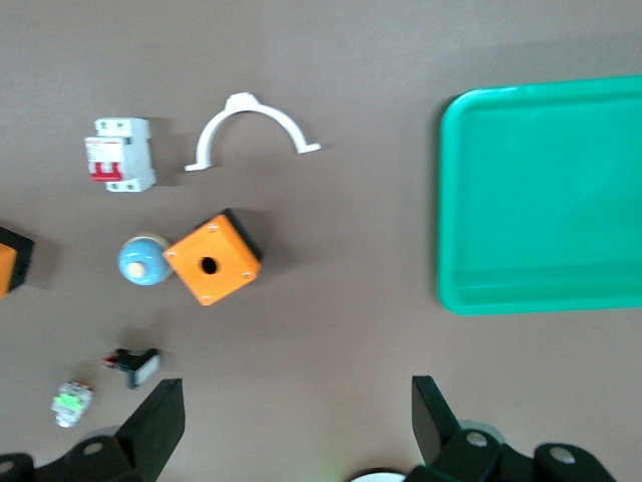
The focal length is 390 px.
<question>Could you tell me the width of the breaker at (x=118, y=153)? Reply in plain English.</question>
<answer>The breaker at (x=118, y=153) is approximately 6.5 centimetres in width.</answer>
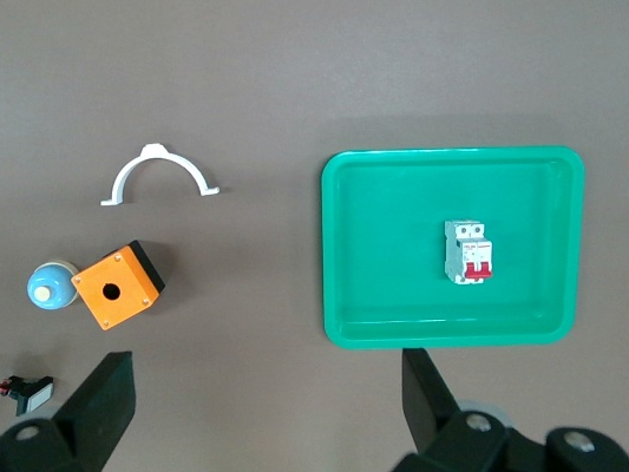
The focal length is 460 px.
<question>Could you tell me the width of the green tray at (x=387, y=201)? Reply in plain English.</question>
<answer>The green tray at (x=387, y=201) is approximately 32.8 centimetres in width.</answer>
